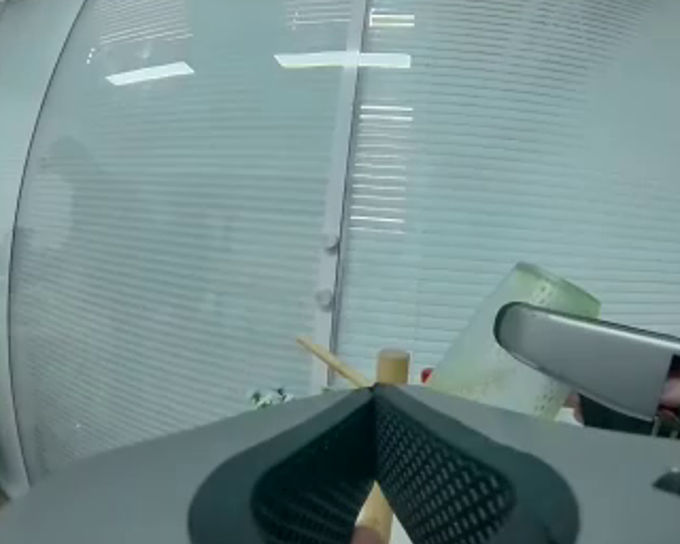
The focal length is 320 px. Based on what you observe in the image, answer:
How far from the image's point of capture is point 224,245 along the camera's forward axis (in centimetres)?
67.1

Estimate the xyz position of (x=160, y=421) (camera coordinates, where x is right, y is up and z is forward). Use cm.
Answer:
(-44.1, -37.3, 72.8)

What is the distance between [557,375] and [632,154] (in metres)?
0.700

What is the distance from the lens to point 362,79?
0.603 meters

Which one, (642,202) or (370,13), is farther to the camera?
(370,13)

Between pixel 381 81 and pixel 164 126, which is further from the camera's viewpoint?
pixel 164 126

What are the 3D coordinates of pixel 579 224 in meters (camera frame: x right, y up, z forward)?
(0.469, 0.083, 0.523)

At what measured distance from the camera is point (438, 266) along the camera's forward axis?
589mm

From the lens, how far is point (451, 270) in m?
0.583

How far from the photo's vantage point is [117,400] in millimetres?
760

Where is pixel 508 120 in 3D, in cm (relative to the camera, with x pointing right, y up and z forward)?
(34.0, 30.4, 54.5)

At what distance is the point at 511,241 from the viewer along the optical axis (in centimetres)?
55.6

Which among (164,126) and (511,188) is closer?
(511,188)

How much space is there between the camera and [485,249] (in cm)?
56.8

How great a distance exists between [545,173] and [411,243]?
30.8 centimetres

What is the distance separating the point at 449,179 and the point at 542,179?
0.192m

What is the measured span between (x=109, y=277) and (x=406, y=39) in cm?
92.2

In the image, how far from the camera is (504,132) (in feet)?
1.799

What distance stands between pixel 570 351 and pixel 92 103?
119.1 centimetres

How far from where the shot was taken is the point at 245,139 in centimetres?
65.5

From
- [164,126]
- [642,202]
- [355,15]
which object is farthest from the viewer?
[164,126]

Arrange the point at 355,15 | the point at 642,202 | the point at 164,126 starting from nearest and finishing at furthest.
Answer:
the point at 642,202 → the point at 355,15 → the point at 164,126

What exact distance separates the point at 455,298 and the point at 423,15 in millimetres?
635
